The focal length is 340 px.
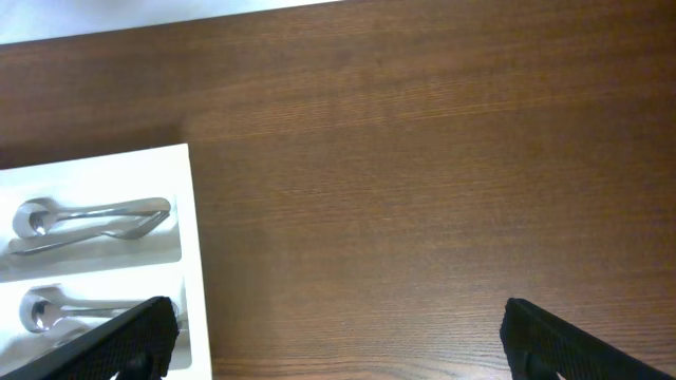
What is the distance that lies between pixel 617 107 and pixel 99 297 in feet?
1.982

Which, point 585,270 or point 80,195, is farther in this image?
point 80,195

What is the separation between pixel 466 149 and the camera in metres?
0.371

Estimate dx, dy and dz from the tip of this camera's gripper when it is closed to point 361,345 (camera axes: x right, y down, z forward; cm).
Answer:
(2.8, 13.1, 26.5)

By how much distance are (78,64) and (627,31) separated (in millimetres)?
633

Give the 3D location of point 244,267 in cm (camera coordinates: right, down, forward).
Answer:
(-9.9, 8.7, 37.6)

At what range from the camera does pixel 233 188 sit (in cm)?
38.5

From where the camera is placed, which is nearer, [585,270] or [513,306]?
[513,306]

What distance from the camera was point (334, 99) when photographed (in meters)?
0.386

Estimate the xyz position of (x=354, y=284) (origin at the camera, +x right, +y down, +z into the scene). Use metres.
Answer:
(0.021, 0.102, 0.366)

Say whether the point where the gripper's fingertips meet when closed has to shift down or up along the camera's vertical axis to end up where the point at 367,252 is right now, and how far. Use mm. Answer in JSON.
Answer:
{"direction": "down", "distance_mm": 34}

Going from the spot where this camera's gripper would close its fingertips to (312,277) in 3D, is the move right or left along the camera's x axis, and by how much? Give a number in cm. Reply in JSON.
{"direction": "left", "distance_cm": 2.4}

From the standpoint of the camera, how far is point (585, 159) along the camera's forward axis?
1.185 ft

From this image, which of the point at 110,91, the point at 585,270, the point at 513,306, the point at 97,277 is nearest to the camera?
the point at 513,306

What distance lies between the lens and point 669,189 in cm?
35.3

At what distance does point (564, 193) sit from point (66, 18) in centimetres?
58.3

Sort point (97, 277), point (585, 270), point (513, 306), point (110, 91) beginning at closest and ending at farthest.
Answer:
point (513, 306) → point (585, 270) → point (97, 277) → point (110, 91)

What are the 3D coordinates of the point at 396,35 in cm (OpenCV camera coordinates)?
(7.0, -17.4, 38.8)

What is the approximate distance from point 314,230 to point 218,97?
190 millimetres

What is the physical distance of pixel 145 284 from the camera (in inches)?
14.93

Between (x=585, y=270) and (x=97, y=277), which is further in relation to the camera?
(x=97, y=277)

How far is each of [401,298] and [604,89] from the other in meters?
0.314

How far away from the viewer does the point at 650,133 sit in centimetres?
35.9

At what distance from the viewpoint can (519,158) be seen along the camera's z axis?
1.202ft

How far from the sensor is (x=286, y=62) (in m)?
0.394

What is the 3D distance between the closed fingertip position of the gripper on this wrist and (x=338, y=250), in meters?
0.278

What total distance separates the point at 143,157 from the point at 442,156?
0.311 meters
